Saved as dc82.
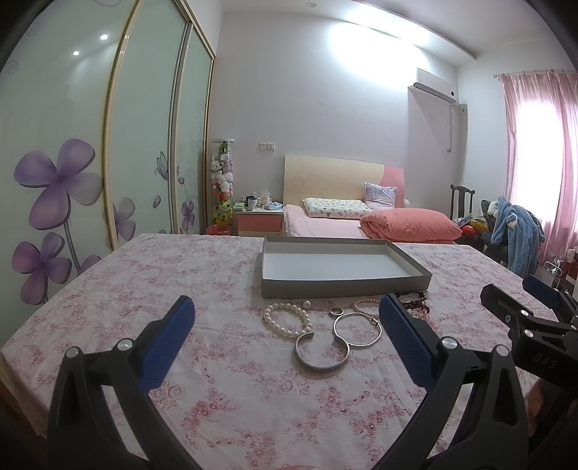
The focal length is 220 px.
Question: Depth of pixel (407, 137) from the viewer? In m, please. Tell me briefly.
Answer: Maybe 2.35 metres.

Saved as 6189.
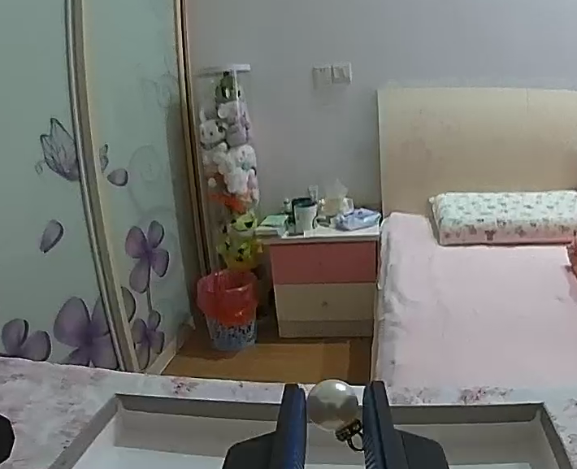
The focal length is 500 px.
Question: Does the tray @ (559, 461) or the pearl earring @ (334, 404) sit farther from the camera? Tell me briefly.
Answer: The tray is further.

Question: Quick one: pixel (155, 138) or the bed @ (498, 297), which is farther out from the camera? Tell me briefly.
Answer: Pixel (155, 138) is the more distant one.

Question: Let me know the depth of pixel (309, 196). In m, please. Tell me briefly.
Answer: Roughly 2.32 metres.

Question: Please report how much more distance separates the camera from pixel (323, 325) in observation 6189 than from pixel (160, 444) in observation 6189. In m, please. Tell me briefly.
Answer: 1.73 metres, approximately.

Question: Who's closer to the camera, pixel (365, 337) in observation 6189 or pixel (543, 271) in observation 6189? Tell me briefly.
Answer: pixel (543, 271) in observation 6189

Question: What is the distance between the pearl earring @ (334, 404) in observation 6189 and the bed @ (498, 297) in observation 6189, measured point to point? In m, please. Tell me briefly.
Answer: They're about 1.30 metres apart.

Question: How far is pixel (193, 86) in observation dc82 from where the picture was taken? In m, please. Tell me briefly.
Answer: It's roughly 1.57 metres from the lens.

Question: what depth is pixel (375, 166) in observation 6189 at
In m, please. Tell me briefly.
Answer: 2.23 metres, roughly.

